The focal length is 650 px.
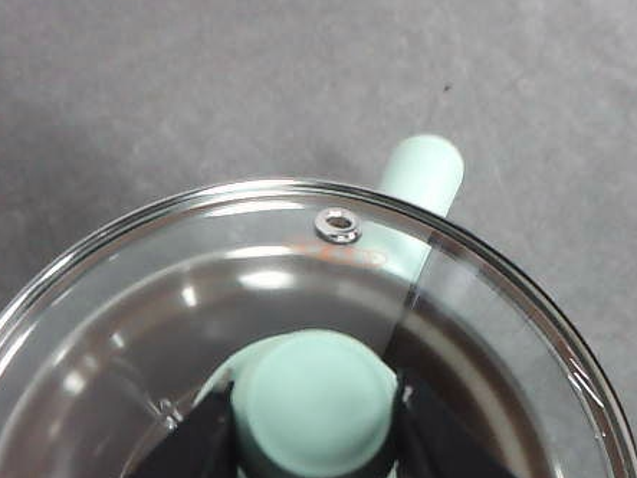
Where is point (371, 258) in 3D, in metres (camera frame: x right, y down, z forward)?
(0.015, 0.006, 0.189)

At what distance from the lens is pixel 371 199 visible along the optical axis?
186 millimetres

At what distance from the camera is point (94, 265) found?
170 millimetres

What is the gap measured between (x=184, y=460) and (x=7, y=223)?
1.008 feet

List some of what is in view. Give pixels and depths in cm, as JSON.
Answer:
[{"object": "lid", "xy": [134, 328], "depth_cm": 17.8}]

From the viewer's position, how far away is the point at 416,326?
0.190 m

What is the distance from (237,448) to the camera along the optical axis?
0.361 ft

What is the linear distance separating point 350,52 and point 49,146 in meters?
0.206

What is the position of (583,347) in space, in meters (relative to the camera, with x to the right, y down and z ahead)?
(0.069, 0.028, 0.170)

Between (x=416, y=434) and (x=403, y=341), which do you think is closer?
(x=416, y=434)

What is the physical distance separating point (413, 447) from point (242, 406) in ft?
0.101

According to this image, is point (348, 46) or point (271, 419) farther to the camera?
point (348, 46)

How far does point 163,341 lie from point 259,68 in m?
0.290

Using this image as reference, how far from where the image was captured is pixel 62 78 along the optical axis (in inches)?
16.02

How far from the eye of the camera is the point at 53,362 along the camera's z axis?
6.50 inches

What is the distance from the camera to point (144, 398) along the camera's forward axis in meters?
0.182

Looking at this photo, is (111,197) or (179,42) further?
(179,42)

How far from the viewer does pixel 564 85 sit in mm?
465
